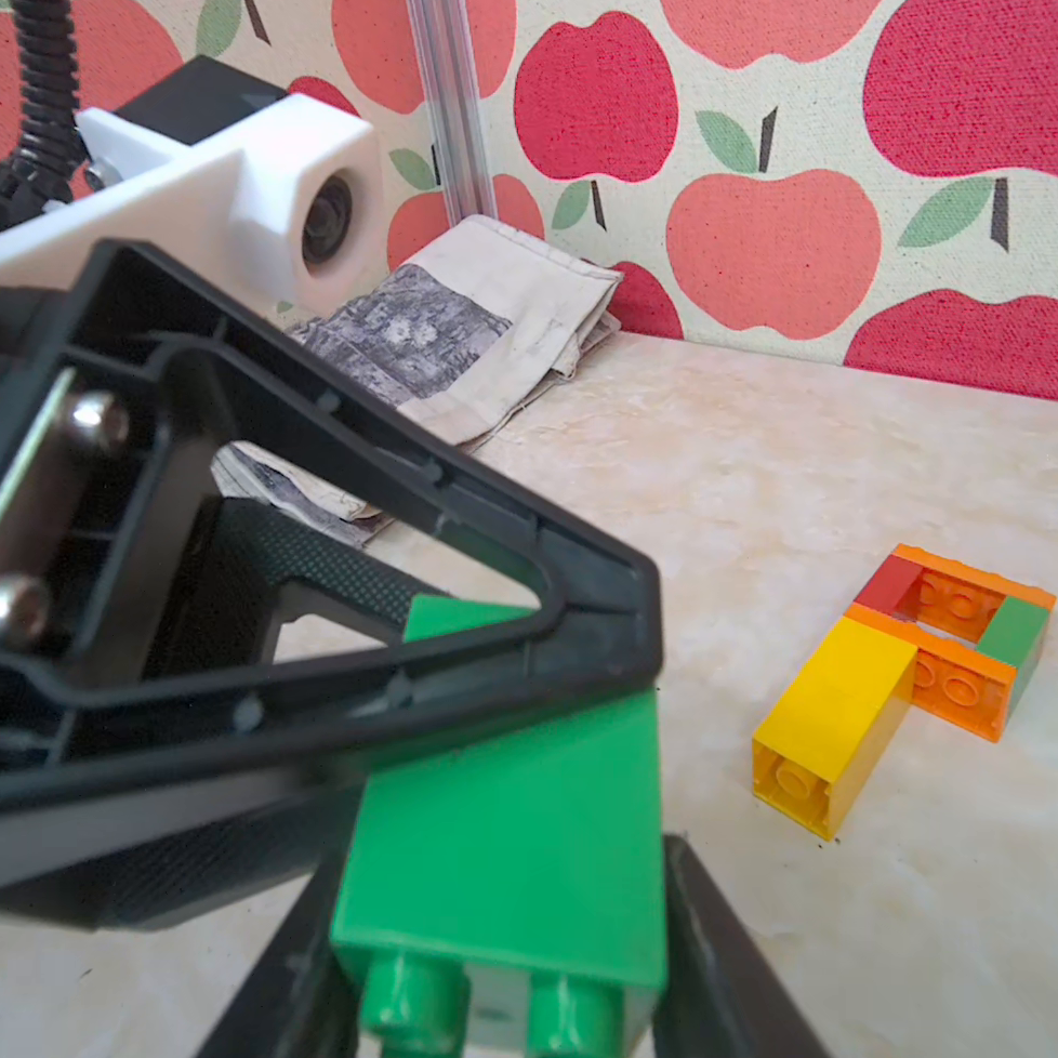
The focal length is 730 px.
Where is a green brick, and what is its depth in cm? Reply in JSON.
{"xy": [503, 882], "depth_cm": 8.3}
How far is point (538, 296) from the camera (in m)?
0.663
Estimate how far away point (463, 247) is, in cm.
70.8
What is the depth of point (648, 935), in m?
0.079
